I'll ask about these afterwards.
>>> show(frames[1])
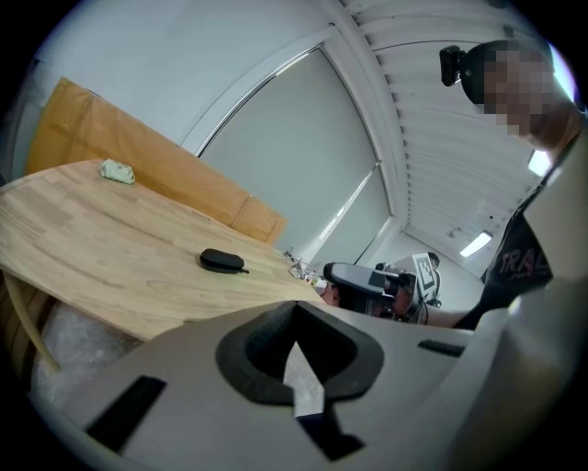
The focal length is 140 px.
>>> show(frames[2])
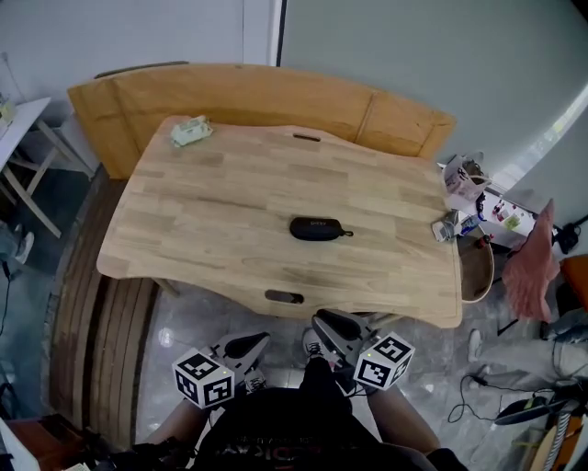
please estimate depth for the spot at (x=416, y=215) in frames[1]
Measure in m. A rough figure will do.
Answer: 2.6
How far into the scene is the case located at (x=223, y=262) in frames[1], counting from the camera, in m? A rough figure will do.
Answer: 0.4
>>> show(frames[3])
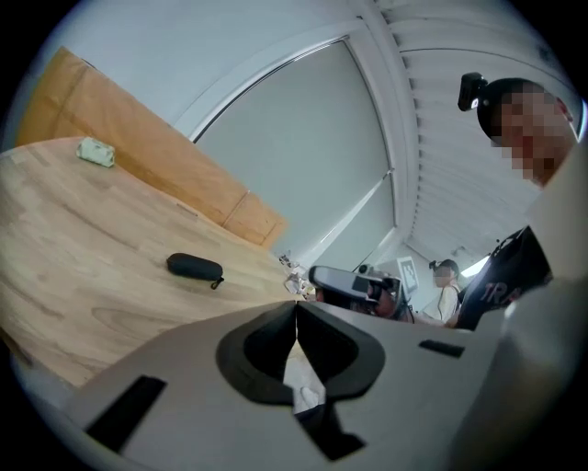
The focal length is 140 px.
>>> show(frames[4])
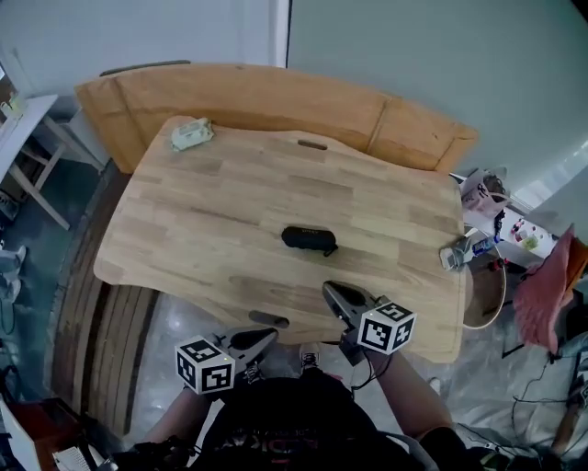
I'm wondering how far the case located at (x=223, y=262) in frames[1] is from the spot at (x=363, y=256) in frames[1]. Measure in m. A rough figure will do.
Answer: 3.3
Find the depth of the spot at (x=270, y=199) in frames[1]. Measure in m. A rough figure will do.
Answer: 1.2
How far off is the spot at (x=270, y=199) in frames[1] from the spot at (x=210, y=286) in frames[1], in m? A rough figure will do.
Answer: 1.0
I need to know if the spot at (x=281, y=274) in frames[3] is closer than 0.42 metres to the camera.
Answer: no
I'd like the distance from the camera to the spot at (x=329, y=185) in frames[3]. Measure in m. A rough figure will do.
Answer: 1.3
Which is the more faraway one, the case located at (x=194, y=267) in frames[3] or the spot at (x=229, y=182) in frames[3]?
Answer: spot at (x=229, y=182) in frames[3]
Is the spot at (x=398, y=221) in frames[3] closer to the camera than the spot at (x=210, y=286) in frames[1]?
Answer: no
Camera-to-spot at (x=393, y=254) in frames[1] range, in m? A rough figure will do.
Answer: 3.2
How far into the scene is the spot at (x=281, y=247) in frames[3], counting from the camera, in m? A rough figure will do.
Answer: 1.4
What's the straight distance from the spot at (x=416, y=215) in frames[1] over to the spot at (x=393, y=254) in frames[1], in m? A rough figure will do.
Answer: 1.2
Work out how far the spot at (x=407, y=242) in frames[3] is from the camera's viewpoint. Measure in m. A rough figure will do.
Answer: 3.2
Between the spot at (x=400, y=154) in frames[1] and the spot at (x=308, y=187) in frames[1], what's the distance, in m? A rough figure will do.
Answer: 1.6
